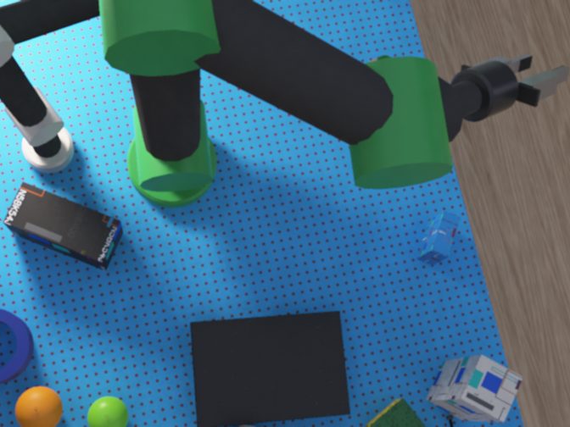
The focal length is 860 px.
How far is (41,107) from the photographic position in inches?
46.21

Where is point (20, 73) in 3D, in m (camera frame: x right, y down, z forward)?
(-0.324, -0.172, 1.053)

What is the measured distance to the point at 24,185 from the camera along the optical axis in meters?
1.290

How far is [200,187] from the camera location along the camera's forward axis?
138.2 cm

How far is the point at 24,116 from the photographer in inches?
45.50

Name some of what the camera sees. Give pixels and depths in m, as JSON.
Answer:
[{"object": "box", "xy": [64, 225], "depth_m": 1.285}]

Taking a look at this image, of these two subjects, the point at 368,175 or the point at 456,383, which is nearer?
the point at 368,175

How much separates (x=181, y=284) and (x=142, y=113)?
0.385 metres

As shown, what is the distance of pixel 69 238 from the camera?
1.282m

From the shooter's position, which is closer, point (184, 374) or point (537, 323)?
point (184, 374)

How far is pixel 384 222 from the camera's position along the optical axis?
1447 mm

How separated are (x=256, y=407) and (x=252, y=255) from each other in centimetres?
24.4

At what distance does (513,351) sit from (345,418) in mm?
882

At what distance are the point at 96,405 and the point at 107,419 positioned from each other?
2.9 centimetres

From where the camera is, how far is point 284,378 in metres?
1.333

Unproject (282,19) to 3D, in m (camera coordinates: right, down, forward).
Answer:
(-0.003, -0.196, 0.869)

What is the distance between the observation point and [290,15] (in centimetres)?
150.7

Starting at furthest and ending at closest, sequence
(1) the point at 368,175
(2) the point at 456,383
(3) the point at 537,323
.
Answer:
1. (3) the point at 537,323
2. (2) the point at 456,383
3. (1) the point at 368,175
